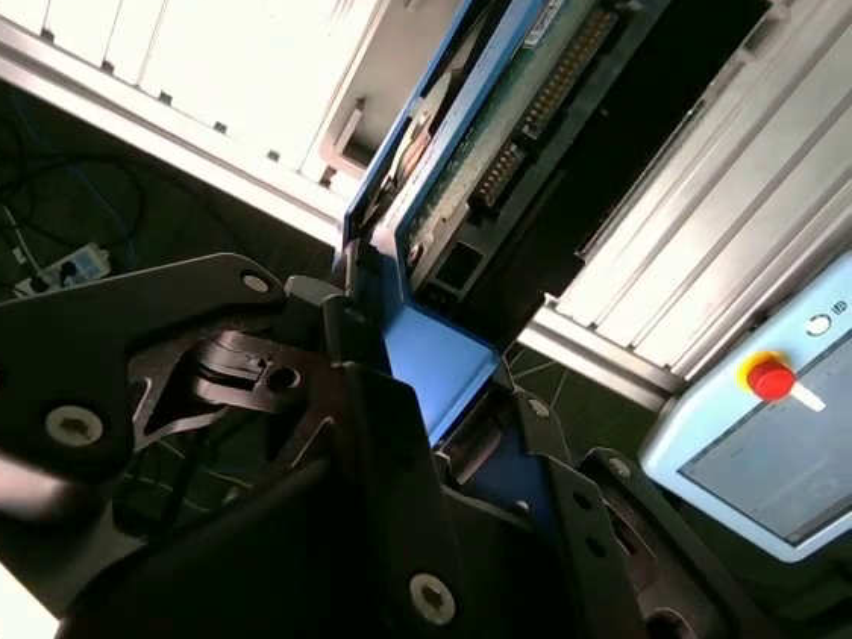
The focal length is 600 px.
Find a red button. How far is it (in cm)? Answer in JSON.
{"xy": [769, 380], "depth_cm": 43.4}
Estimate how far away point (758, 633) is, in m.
0.091
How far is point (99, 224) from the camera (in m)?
1.293
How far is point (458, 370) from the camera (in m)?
0.128
